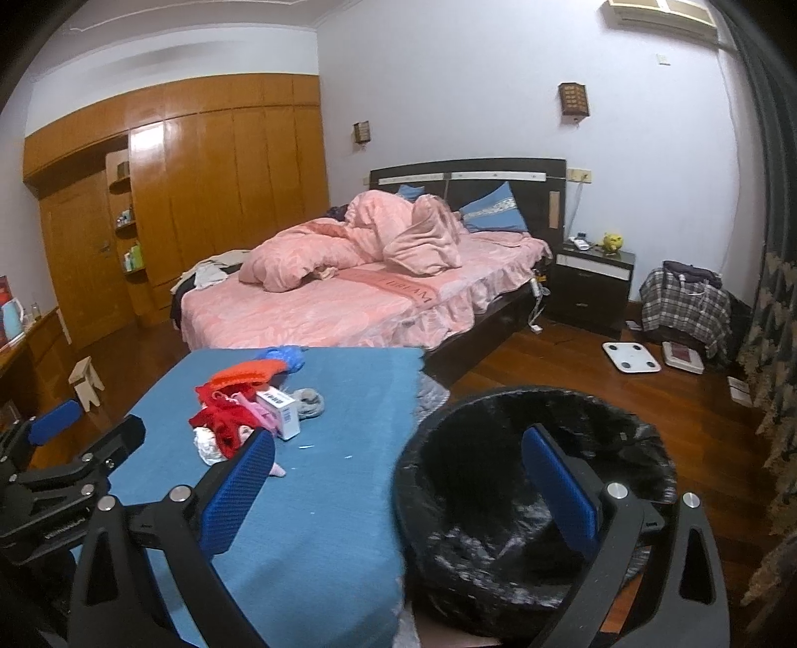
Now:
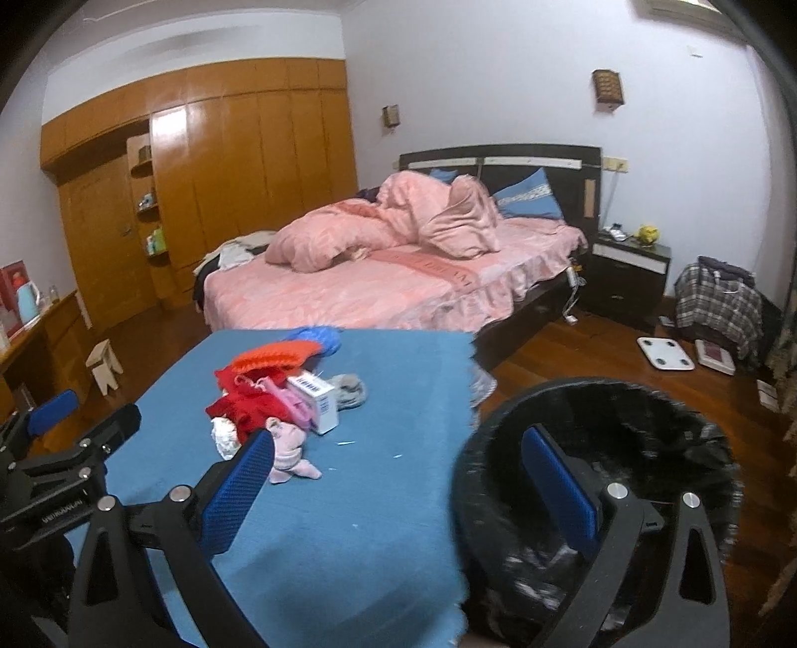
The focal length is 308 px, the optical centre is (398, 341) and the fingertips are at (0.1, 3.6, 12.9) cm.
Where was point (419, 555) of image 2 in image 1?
[363, 537]
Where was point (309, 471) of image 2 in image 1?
[274, 470]
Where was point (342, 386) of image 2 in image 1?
[303, 399]
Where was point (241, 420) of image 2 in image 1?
[219, 429]
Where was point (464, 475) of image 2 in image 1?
[400, 471]
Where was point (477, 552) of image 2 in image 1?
[408, 533]
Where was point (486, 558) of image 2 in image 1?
[414, 538]
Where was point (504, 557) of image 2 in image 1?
[428, 536]
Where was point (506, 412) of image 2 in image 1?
[442, 419]
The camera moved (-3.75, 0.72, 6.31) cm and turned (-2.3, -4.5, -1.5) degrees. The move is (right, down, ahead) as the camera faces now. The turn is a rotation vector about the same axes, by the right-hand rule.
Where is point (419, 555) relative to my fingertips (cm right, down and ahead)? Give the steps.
In image 1: (363, 537)
Lens distortion: too large to triangulate
Depth by eye ≈ 21.8 cm
Right of the camera ≈ 1.8 cm
Down from the camera ≈ 18.5 cm
From the fingertips = (right, down, depth) − fingertips = (1.8, 18.5, 21.8) − (0.1, 3.6, 12.9) = (1.7, 14.9, 8.9) cm
Would closing now pinch that exact spot? no
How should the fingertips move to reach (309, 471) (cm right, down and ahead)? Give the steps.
In image 1: (274, 470)
Lens distortion: too large to triangulate
Depth by eye ≈ 29.4 cm
Right of the camera ≈ -9.5 cm
Down from the camera ≈ 13.7 cm
From the fingertips = (right, down, depth) − fingertips = (-9.5, 13.7, 29.4) − (0.1, 3.6, 12.9) = (-9.6, 10.1, 16.5) cm
Would closing now pinch that exact spot? no
